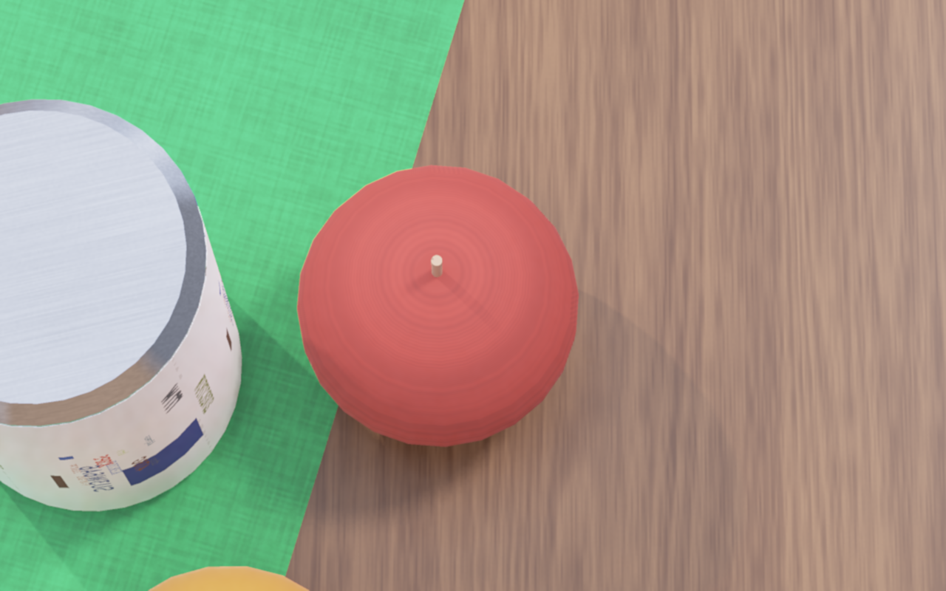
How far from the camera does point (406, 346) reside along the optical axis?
654mm

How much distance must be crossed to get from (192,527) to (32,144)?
13.1 centimetres

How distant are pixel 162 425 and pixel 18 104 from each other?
81mm

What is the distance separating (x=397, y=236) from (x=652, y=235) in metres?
0.091

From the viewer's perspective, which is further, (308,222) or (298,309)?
(308,222)

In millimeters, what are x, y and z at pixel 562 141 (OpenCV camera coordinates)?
(23, -40, 729)

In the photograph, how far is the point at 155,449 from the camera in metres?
0.657

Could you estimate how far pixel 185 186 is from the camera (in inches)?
24.16

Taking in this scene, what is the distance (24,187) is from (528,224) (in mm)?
125

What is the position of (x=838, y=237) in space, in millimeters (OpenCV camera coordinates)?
(94, -15, 723)

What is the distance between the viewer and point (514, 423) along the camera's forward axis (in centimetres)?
68.0

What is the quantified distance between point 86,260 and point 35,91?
0.137m

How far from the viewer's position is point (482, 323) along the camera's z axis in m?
0.654

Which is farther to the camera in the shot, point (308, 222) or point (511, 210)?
point (308, 222)

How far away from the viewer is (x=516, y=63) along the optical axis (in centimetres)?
73.4

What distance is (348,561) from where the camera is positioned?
0.701 metres

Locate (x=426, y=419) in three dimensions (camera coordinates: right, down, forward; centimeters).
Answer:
(-1.1, 3.0, 66.4)

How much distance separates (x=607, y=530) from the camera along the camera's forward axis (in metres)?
0.703

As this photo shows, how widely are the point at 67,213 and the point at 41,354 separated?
0.105 feet

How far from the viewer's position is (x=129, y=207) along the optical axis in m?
0.609

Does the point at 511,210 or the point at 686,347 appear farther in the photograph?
the point at 686,347
